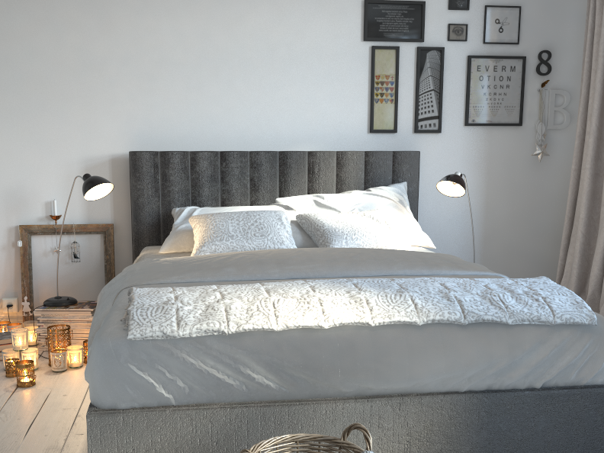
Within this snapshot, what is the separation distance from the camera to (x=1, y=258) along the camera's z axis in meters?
3.84

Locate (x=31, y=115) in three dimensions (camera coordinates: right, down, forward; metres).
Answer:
(-1.53, -0.63, 3.79)

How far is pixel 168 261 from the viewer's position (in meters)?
2.92

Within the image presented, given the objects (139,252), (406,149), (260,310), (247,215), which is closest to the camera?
(260,310)

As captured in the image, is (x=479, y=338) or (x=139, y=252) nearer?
(x=479, y=338)

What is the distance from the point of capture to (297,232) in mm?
3447

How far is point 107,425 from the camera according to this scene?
185cm

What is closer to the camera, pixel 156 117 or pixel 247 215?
pixel 247 215

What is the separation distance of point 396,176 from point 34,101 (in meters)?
2.11

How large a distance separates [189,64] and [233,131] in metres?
0.45

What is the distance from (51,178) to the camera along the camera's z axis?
12.6 ft

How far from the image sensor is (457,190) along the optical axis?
3705 mm

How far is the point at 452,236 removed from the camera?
4.29m

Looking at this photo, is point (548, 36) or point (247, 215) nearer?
point (247, 215)

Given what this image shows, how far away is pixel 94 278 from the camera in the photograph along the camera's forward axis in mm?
3942

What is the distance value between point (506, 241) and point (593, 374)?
2326 millimetres

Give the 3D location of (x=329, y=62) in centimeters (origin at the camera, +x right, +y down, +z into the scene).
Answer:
(16, -96, 405)

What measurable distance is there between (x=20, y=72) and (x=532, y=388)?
314cm

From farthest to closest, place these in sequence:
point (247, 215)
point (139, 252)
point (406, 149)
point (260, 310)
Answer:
point (406, 149) > point (139, 252) > point (247, 215) > point (260, 310)

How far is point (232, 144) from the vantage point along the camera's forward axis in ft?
13.1

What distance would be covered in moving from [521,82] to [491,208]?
78 centimetres

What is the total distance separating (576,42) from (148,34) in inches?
102

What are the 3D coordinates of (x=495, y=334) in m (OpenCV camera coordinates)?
(0.57, 0.32, 2.02)
